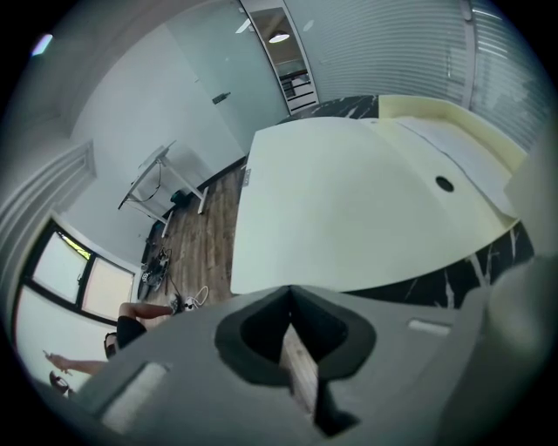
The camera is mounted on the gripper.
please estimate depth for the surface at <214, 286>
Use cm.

92.8cm

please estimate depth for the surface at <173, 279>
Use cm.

112.8cm

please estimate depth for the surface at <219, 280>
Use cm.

93.9cm

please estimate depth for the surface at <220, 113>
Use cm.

125.3cm

